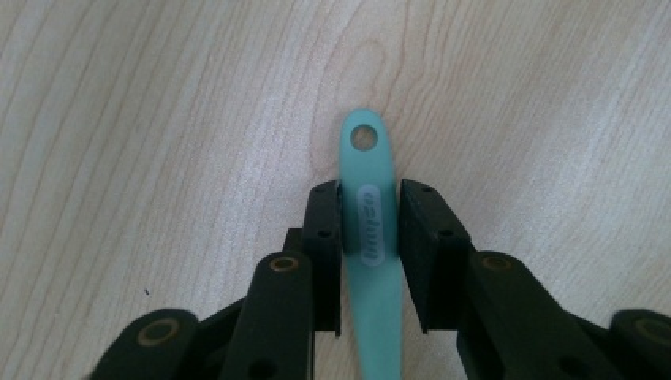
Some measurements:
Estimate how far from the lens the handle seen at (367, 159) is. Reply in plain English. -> The handle seen at (367, 159) sits about 89 millimeters away.
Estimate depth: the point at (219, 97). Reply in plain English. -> Approximately 108 millimeters.
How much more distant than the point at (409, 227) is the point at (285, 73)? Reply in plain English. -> It's 22 millimeters deeper.
